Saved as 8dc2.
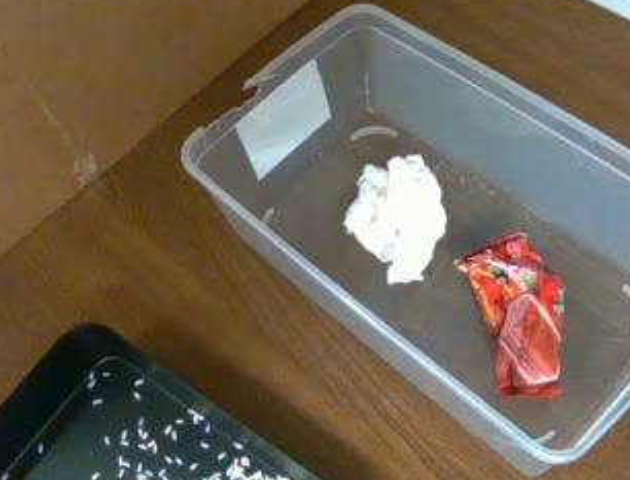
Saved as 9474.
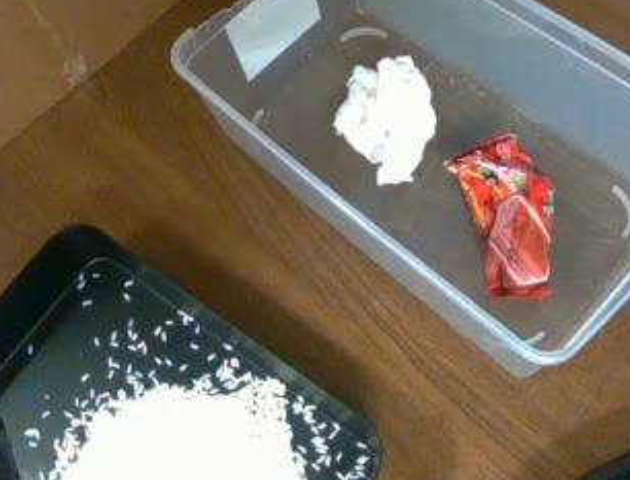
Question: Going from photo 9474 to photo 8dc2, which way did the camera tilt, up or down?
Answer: Up.

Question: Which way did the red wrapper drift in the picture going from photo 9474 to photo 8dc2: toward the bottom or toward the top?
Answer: Toward the bottom.

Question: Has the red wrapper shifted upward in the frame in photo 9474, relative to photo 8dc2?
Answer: Yes.

